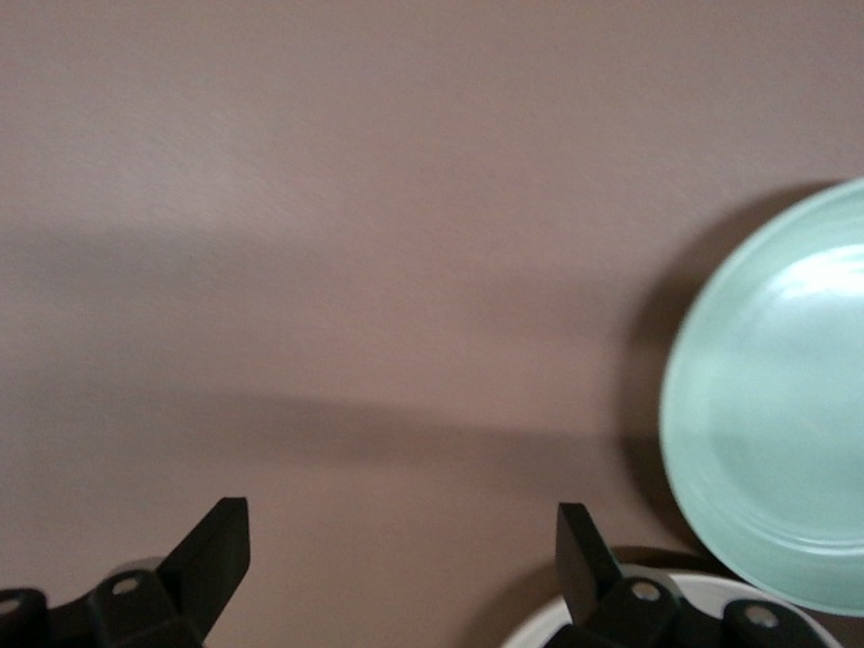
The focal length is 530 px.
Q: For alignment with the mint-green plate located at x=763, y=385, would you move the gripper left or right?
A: The side of the gripper that the mint-green plate is on is the right.
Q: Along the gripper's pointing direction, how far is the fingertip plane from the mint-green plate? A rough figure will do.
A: For the fingertips to be even with the mint-green plate, the arm must advance 79 mm.
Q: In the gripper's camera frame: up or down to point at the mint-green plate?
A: From the wrist cam's viewpoint, getting the tool on the mint-green plate means going up.
